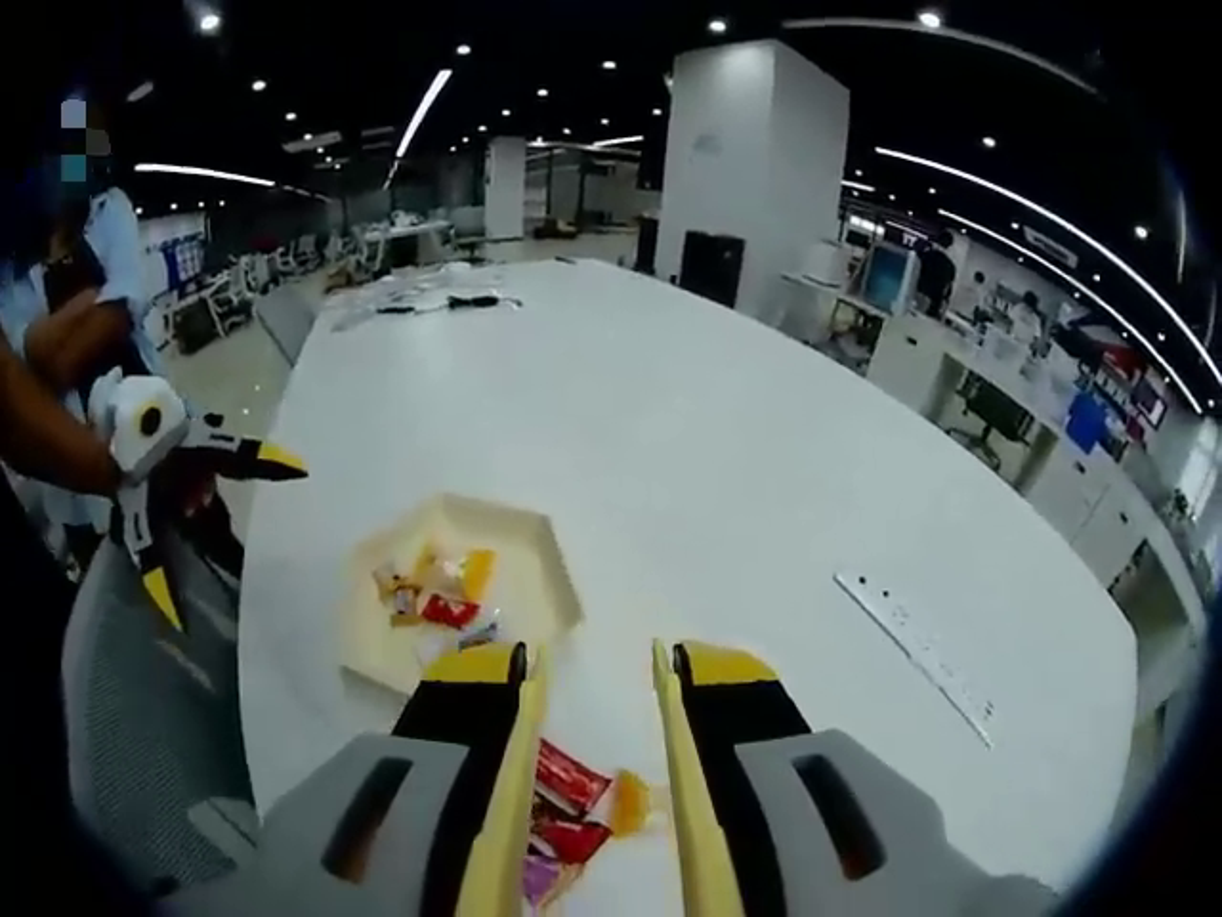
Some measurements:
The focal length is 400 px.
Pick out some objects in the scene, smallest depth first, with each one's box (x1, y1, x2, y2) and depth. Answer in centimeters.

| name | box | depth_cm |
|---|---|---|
| red candy packet | [537, 739, 611, 816] | 20.0 |
| red candy packet | [420, 594, 479, 629] | 29.5 |
| beige hexagonal tray | [340, 493, 582, 695] | 33.0 |
| computer monitor | [861, 241, 918, 313] | 158.8 |
| white cabinet | [867, 315, 945, 415] | 161.7 |
| black speaker | [680, 231, 745, 308] | 235.9 |
| black speaker | [634, 216, 659, 275] | 312.6 |
| gray mesh chair | [349, 231, 388, 283] | 422.6 |
| gray mesh chair | [451, 206, 487, 264] | 502.2 |

